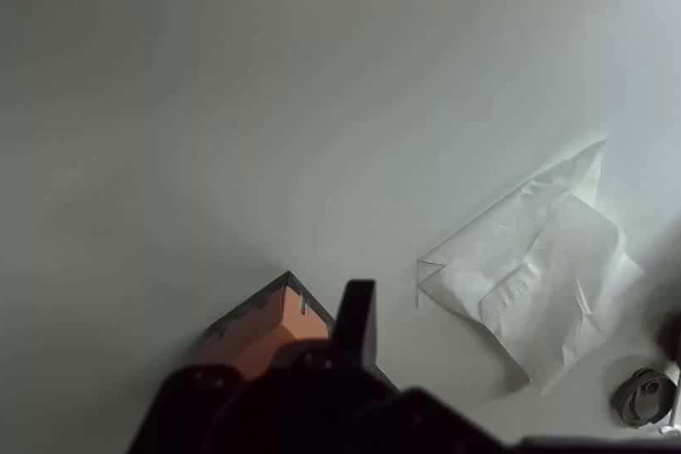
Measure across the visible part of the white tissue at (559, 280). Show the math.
True span ≈ 21.7 cm
Edge pixels: (501, 200), (604, 341)
Span in the image = √((604 − 501)² + (341 − 200)²) = 175 px
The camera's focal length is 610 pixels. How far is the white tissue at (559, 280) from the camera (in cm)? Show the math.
Depth = focal length × true span / span in the image = 610 × 21.7 / 175 = 75.6 cm
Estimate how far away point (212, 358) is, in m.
0.626
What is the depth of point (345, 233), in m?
0.690
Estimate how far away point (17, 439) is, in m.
0.724
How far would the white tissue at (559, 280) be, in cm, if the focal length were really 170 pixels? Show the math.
Depth = focal length × true span / span in the image = 170 × 21.7 / 175 = 21.1 cm
